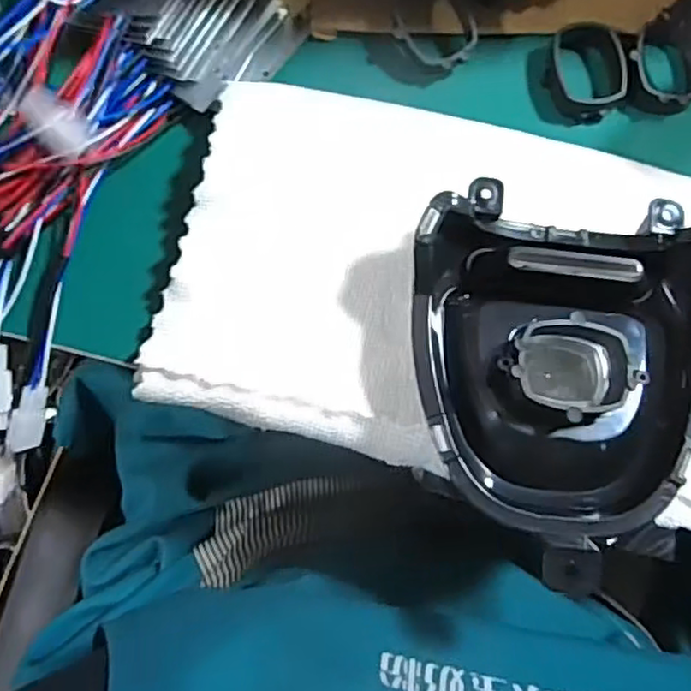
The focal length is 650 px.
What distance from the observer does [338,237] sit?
308 mm

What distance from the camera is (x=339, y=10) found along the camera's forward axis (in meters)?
0.328

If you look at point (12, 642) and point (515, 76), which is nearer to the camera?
point (515, 76)

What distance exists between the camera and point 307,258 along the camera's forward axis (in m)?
0.307

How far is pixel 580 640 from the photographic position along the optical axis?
0.313 meters

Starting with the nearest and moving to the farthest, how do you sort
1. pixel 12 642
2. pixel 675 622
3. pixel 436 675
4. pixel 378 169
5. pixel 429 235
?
pixel 429 235 → pixel 436 675 → pixel 378 169 → pixel 675 622 → pixel 12 642

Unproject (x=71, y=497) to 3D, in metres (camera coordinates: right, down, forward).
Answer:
(-0.194, 0.107, 0.513)

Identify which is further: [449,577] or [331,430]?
[449,577]

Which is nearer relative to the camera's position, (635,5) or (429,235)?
(429,235)

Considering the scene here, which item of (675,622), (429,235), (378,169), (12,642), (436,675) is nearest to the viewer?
(429,235)

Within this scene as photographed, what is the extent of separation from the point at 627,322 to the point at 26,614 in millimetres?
432

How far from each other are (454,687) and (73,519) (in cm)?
32.4

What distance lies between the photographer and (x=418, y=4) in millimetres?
327

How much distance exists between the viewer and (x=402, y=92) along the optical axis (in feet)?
1.098

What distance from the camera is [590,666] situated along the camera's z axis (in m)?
0.297

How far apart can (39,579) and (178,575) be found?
0.379ft

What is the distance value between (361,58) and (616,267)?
174 mm

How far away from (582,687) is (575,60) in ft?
1.000

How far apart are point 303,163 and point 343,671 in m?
0.219

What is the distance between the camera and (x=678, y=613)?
0.421 metres

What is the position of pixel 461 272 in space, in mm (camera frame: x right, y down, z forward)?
(53, -34, 291)

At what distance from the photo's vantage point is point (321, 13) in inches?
12.92

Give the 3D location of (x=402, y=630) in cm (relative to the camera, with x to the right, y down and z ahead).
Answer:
(2.7, 12.5, 30.2)
